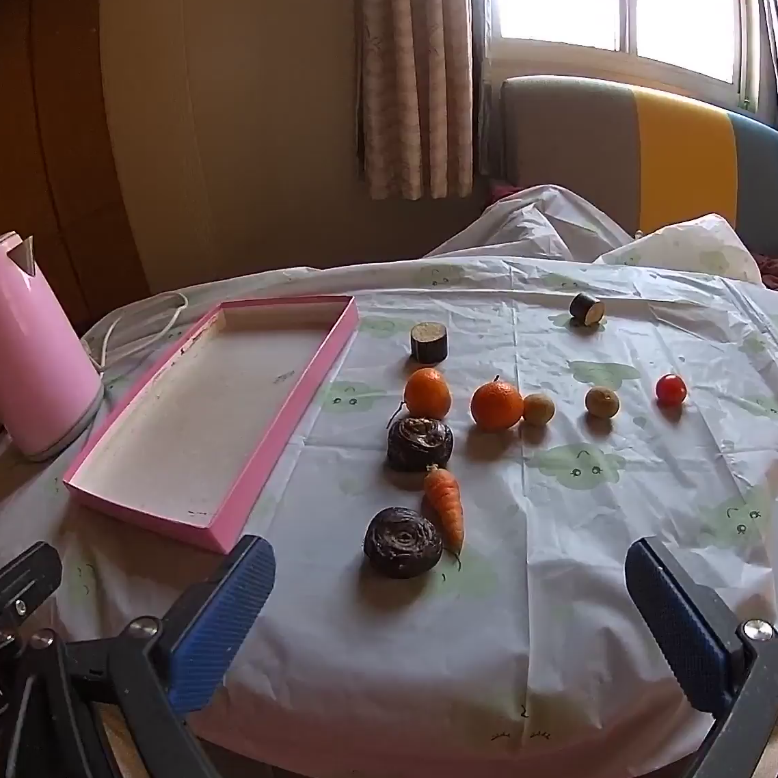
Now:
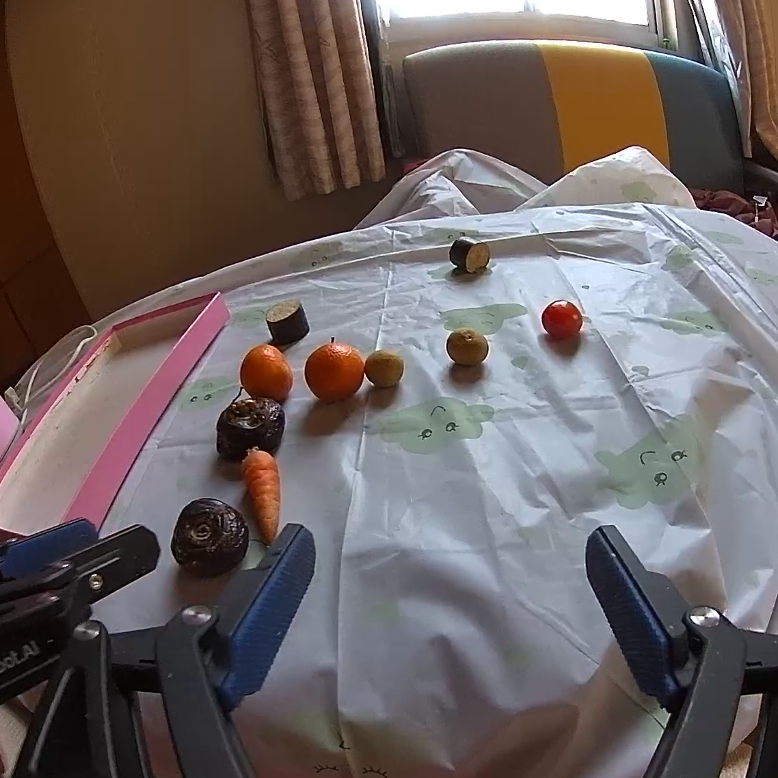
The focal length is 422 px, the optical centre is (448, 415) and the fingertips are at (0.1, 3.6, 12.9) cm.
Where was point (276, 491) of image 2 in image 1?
[460, 507]
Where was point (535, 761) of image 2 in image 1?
[647, 725]
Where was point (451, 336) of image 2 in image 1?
[592, 391]
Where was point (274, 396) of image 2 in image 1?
[438, 417]
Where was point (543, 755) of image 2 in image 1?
[654, 719]
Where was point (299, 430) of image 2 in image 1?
[464, 452]
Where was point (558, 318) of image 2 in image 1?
[670, 389]
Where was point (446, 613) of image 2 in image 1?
[608, 612]
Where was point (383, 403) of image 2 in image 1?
[535, 440]
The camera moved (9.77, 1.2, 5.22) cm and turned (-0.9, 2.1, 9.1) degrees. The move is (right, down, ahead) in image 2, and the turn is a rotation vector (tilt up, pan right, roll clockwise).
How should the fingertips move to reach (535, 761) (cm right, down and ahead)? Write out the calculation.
Match in image 1: (647, 725)
Lens distortion: too large to triangulate
Depth by eye ≈ 11.4 cm
Right of the camera ≈ 3.2 cm
Down from the camera ≈ 12.8 cm
From the fingertips = (right, down, depth) - fingertips = (3.2, 12.8, 11.4) - (0.1, 3.6, 12.9) = (3.1, 9.2, -1.5) cm
Would the fingertips close on that exact spot? no
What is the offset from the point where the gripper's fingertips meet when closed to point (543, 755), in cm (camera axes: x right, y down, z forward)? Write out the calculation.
Match in image 1: (654, 719)
Lens distortion: too large to triangulate
Depth by eye ≈ 11.5 cm
Right of the camera ≈ 3.5 cm
Down from the camera ≈ 12.6 cm
From the fingertips = (right, down, depth) - fingertips = (3.5, 12.6, 11.5) - (0.1, 3.6, 12.9) = (3.4, 9.0, -1.4) cm
Would the fingertips close on that exact spot? no
